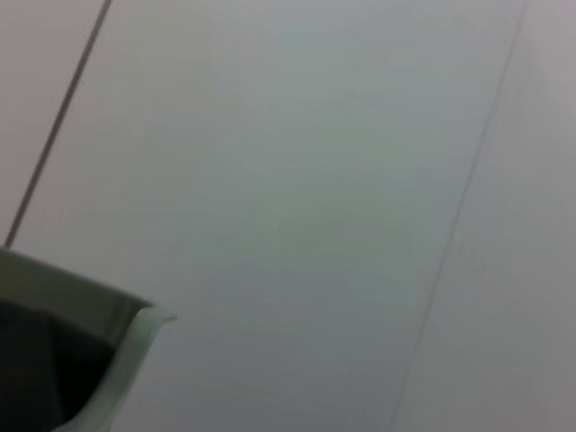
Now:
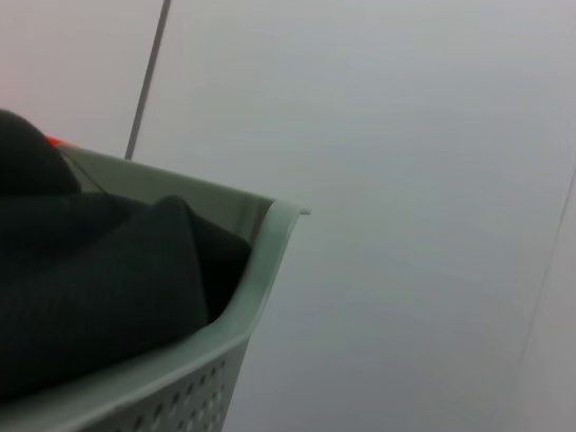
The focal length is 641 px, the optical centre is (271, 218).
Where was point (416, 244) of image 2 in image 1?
[287, 342]
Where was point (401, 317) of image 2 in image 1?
[268, 413]
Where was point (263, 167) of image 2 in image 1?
[147, 258]
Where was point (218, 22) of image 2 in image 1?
[118, 119]
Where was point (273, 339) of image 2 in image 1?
[139, 431]
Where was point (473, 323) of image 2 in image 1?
[335, 423]
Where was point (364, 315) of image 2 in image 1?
[232, 410]
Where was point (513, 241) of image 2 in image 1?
[375, 345]
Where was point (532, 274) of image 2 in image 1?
[391, 377]
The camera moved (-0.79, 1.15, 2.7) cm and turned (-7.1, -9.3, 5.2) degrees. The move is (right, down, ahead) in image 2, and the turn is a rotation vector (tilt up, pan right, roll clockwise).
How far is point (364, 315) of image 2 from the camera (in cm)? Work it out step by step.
Match in image 1: (232, 410)
Lens distortion: small
With the camera's turn undone = (232, 410) rotated by (7.1, 9.3, -5.2) degrees = (350, 325)
Parallax in x = 350 - 364 = -14 px
Pixels from centre = 350 - 271 = 79 px
Depth = (focal length × move right - pixels from centre × move ahead) / parallax = (641 × (-0.79) - 79 × 2.7) / (-14) = (-506.39 - 213.3) / (-14) = -719.69 / (-14) = 51.4 cm
